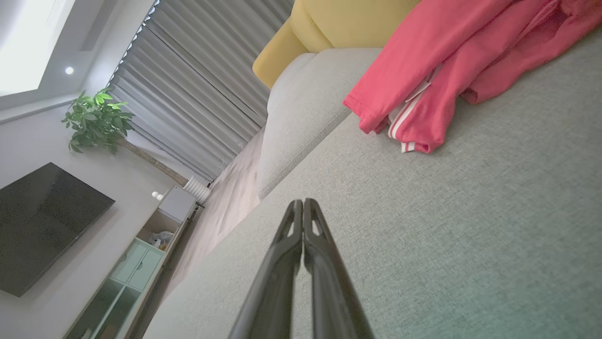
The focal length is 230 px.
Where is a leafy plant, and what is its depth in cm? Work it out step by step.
Location: (96, 123)
Opposite edges: (76, 151), (113, 101)
Apparent size = sqrt((113 - 76)^2 + (151 - 101)^2) = 62 px
True size ≈ 75.0 cm
Distance = focal length * true size / apparent size = 230 * 75.0 / 62 = 278.2 cm
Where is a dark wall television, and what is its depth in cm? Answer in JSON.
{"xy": [42, 226], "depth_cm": 183.3}
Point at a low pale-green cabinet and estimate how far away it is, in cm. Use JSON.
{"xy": [141, 263], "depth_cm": 203.1}
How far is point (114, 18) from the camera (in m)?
2.790
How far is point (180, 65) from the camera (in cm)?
317.7
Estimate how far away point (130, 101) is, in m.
3.355
